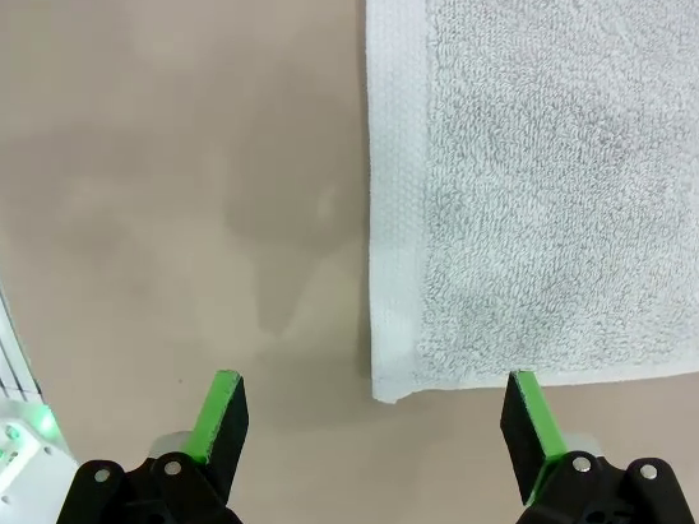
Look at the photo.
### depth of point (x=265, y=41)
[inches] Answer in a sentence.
The camera sees point (x=265, y=41) at a depth of 5 in.

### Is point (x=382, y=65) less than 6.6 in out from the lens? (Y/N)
Y.

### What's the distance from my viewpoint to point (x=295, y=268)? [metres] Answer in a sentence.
Point (x=295, y=268) appears at a camera distance of 0.15 m.

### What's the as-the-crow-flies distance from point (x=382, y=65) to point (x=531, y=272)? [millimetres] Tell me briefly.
Straight-line distance, point (x=382, y=65) to point (x=531, y=272): 83 mm.

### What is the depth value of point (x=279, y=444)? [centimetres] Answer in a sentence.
In camera coordinates, point (x=279, y=444) has a depth of 19 cm.

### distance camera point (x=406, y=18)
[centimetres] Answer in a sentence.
The depth of point (x=406, y=18) is 12 cm.

